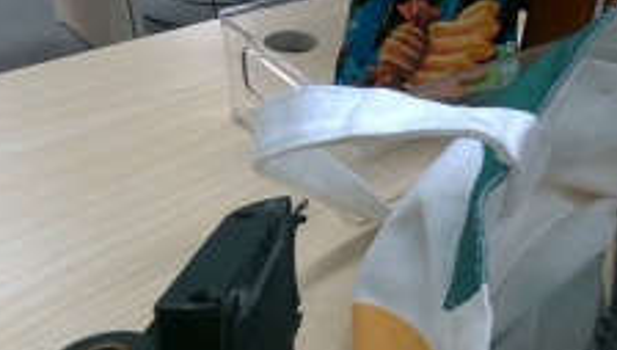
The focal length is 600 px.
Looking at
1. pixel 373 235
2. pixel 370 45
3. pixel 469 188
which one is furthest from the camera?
pixel 370 45

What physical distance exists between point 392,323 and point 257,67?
0.699ft

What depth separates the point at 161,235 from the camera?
35.1cm

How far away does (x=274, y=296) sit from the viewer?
8.7 centimetres

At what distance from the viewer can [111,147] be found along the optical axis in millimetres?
422

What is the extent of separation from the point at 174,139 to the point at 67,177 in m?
0.07

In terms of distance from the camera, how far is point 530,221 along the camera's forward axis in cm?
32.6

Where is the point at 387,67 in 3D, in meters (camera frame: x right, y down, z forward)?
(0.053, -0.072, 0.399)

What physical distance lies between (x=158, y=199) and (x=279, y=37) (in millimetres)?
243

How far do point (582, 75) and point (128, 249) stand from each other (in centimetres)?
25.5

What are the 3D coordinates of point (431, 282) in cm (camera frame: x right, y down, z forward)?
(4.4, 3.8, 21.0)

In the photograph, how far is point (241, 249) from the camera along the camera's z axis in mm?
84

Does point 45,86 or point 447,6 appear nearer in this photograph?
point 447,6

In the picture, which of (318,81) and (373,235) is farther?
(318,81)

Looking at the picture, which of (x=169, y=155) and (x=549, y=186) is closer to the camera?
(x=549, y=186)

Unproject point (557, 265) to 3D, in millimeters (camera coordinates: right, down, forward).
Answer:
(131, 48, 297)

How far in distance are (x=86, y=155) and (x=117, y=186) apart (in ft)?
0.14

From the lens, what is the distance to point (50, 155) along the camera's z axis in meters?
0.41

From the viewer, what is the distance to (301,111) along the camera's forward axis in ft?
0.69

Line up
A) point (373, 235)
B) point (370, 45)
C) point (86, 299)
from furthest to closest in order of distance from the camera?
1. point (370, 45)
2. point (373, 235)
3. point (86, 299)

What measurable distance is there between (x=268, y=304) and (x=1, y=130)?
0.41 m

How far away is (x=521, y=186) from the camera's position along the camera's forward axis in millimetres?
182

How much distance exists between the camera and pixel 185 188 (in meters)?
0.39
